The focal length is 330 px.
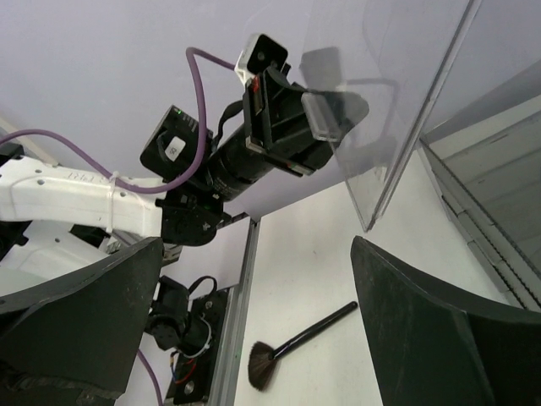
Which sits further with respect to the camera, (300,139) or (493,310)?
(300,139)

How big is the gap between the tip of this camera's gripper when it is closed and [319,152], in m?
0.167

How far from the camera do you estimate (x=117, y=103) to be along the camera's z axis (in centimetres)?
63.2

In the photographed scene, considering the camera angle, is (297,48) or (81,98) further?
(81,98)

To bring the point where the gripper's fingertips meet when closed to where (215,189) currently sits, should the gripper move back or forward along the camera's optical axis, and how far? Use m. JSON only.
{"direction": "forward", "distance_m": 0.232}

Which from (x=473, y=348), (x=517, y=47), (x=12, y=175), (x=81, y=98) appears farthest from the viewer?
(x=81, y=98)

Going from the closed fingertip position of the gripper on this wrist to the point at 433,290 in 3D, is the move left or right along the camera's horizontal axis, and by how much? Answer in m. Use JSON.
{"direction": "right", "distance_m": 0.049}

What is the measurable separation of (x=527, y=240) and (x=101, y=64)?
69.8 cm

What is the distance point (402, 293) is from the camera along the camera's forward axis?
0.093m

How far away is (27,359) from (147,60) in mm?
604

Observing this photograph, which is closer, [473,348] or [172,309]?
[473,348]

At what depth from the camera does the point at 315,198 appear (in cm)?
68.8

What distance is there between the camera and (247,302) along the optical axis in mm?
605

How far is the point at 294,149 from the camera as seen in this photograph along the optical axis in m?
0.285

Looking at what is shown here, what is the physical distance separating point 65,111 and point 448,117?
28.79 inches

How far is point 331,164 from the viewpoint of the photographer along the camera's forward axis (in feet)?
2.217

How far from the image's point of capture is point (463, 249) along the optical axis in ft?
1.404

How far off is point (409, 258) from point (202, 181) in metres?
0.306

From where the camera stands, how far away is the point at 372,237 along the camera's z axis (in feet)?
1.748

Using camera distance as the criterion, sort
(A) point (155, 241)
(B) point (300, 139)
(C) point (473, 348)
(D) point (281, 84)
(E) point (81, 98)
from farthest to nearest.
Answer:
1. (E) point (81, 98)
2. (D) point (281, 84)
3. (B) point (300, 139)
4. (A) point (155, 241)
5. (C) point (473, 348)

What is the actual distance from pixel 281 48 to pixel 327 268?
1.113 feet

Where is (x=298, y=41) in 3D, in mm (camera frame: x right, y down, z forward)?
(45, -266, 524)

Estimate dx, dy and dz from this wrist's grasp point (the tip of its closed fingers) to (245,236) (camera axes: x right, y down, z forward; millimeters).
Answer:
(-50, 47, 591)

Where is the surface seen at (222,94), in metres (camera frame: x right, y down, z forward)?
(-0.087, -0.205, 0.598)

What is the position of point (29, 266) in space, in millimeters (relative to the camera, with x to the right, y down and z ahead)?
(-301, 72, 408)

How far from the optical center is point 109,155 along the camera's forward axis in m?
0.716

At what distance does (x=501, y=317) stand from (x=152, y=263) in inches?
4.65
